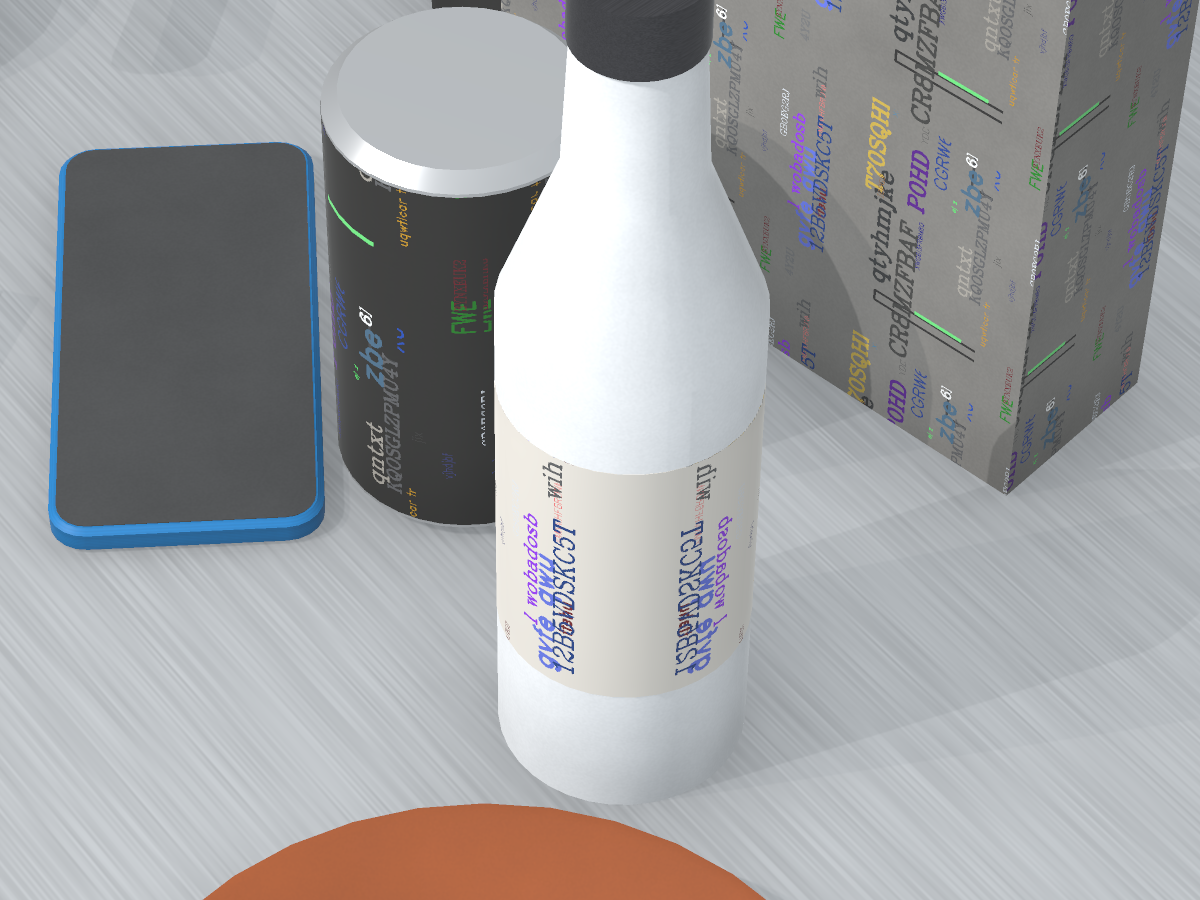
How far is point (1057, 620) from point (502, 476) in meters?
0.170

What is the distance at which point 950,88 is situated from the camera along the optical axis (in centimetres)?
91.5

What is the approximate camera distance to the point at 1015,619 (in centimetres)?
96.1

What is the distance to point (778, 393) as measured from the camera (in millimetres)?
1013

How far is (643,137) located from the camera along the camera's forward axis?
785mm

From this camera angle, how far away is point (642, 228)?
2.627ft

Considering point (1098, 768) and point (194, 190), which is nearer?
point (1098, 768)

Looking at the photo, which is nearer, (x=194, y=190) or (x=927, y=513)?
(x=927, y=513)

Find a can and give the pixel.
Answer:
[430, 242]

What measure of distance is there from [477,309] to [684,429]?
0.106 m

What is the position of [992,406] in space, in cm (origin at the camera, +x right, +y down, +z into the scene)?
(9.8, -1.1, 97.2)

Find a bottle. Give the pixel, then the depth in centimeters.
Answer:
[628, 426], 82.5 centimeters

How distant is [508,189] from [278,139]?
0.655 ft

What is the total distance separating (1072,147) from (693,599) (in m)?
0.143

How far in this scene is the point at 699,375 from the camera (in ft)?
2.691

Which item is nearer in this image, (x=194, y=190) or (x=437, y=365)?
(x=437, y=365)

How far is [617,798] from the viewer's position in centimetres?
91.8

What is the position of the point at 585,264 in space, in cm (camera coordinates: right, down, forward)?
(-0.3, -3.9, 80.7)

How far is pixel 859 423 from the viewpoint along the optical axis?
39.62 inches
